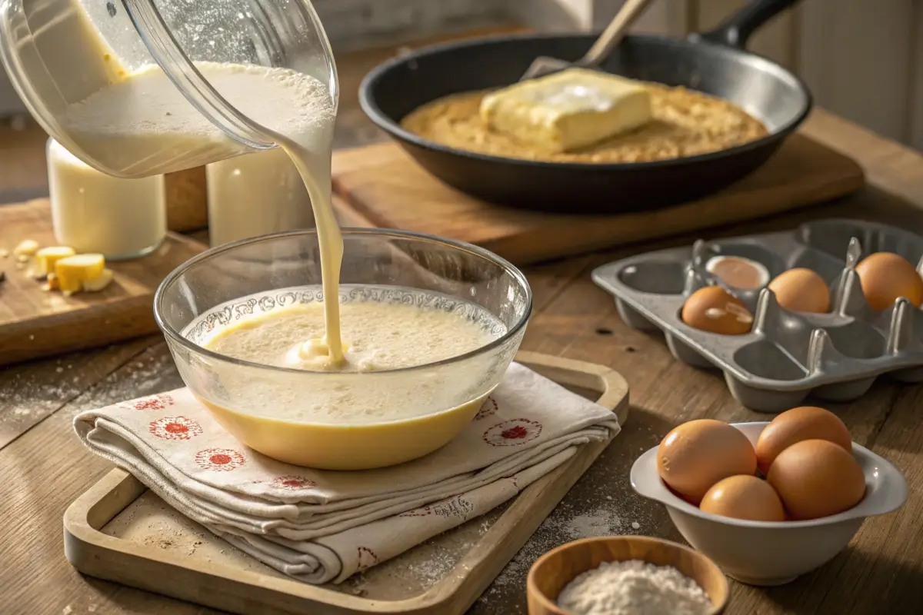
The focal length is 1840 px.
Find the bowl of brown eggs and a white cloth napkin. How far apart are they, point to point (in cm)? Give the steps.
Bowl of brown eggs: at (768, 491), depth ≈ 95.9 cm
White cloth napkin: at (332, 500), depth ≈ 100.5 cm
Offset in the image plane ≈ 23.0 cm
Depth offset = 100.5 - 95.9 = 4.6 cm
Total distance = sqrt(offset in the image plane^2 + depth offset^2) = sqrt(23.0^2 + 4.6^2) = 23.5 cm
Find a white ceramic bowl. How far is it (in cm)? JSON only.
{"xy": [774, 539], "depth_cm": 94.6}
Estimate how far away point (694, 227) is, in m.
1.447
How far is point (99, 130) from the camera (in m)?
1.056
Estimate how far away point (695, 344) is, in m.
1.189
